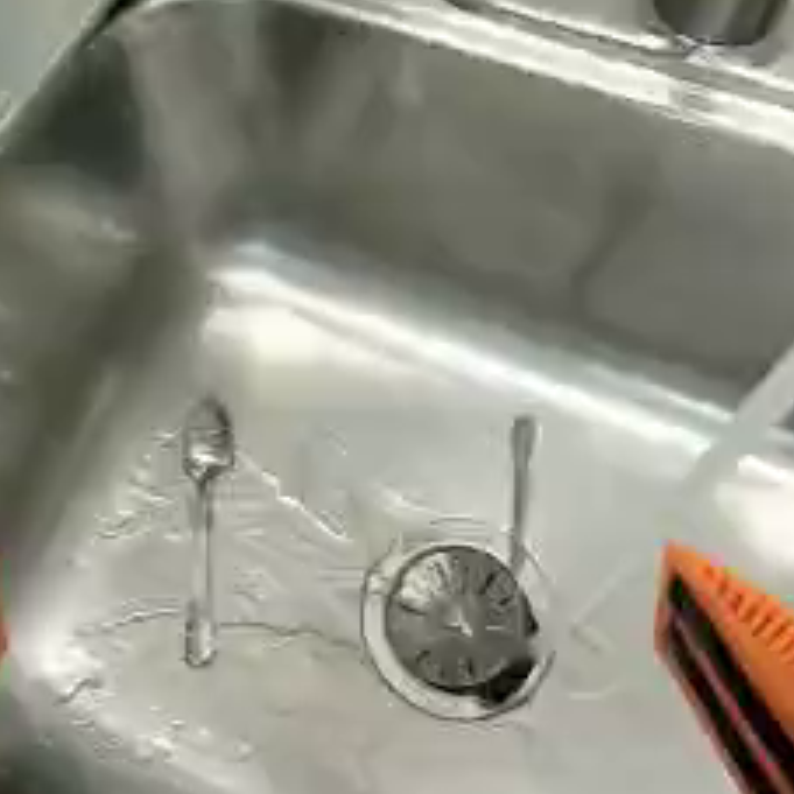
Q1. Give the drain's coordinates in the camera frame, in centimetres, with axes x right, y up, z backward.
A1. (7.5, -14.6, -48.8)

